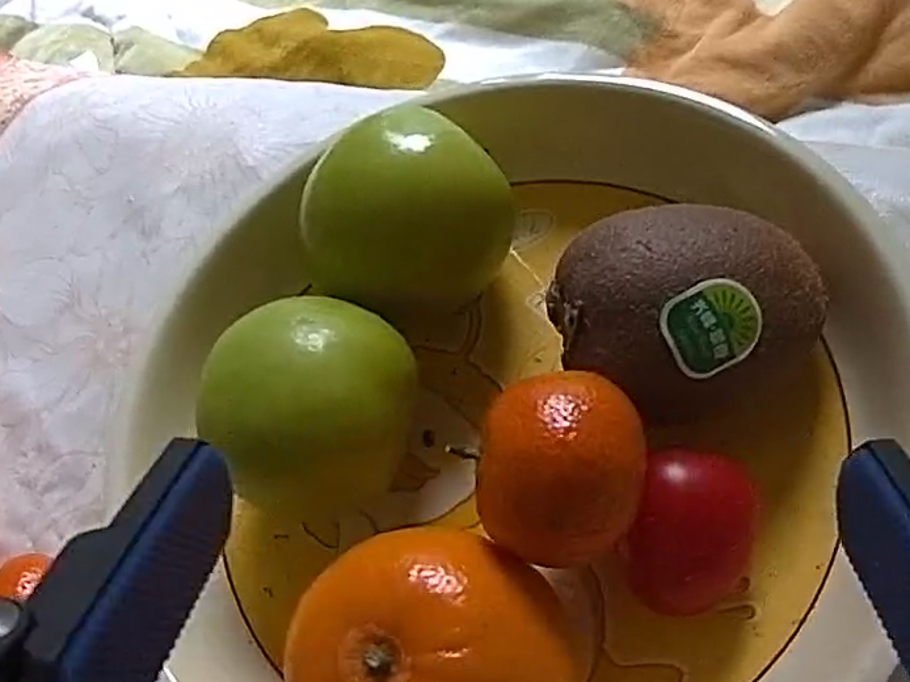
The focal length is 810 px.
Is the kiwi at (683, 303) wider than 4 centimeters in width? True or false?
true
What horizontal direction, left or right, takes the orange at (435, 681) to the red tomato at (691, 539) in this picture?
right
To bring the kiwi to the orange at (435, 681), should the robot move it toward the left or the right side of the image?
left
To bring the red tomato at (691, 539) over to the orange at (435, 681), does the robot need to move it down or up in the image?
down
